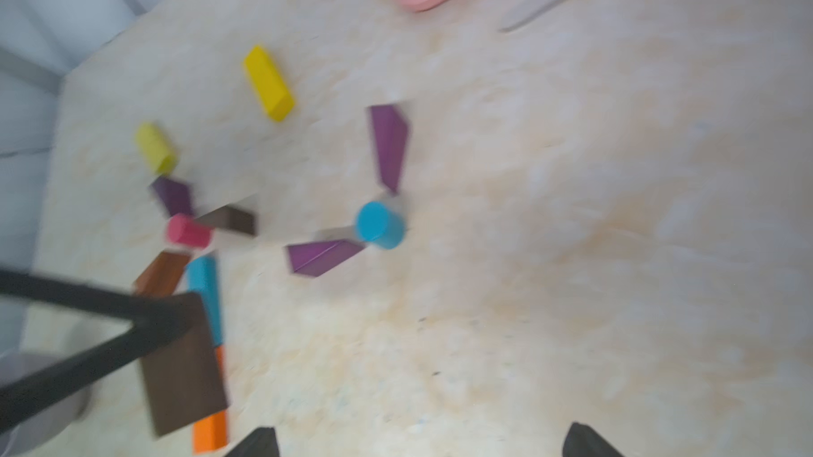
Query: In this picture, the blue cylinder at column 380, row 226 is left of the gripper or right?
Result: Left.
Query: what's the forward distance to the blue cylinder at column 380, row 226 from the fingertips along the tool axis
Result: 5.5 in.
